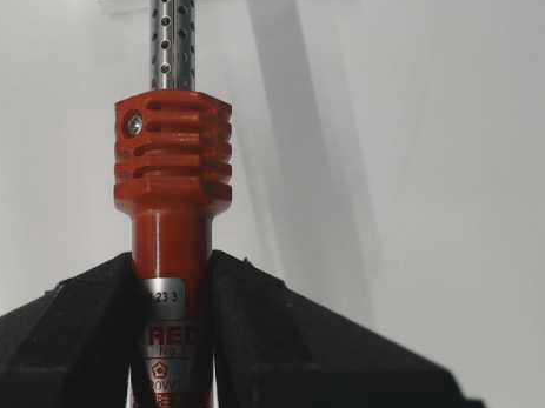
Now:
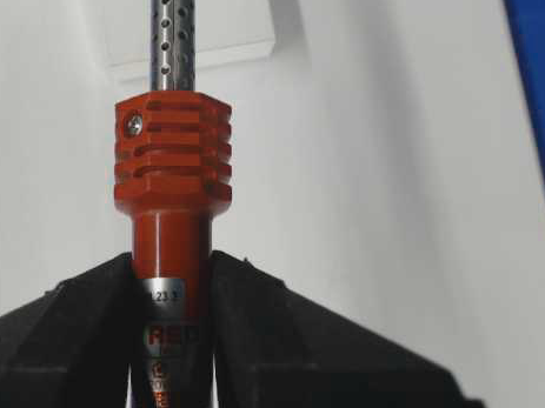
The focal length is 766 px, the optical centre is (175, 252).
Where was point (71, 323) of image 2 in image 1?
on the gripper
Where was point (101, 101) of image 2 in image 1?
[87, 40]
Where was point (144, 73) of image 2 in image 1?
[139, 8]
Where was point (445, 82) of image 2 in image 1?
[528, 17]
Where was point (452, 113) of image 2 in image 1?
[534, 57]
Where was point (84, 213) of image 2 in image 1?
[67, 185]
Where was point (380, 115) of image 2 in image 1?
[443, 60]
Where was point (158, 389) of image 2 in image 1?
moved
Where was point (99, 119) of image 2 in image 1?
[84, 64]
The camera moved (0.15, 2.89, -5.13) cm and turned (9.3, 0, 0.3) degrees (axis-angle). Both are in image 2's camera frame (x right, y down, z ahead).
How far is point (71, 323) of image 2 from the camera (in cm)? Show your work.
Same point in image 1: it moves with the camera, so can't triangulate
Depth ≈ 10.3 cm
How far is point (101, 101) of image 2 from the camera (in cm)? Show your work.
Same point in image 1: (87, 40)
Lens distortion: small
With the camera's turn undone = (87, 40) rotated by (-9.3, 0, -0.3) degrees = (89, 170)
Disparity in y = 170 − 101 = 69 px
Pixels from centre = 170 − 252 = -82 px
Depth = (focal length × move down − pixels from centre × move ahead) / disparity = (766 × 2.89 − (-82) × (-5.13)) / 69 = (2213.74 − 420.66) / 69 = 1793.08 / 69 = 26.0 cm
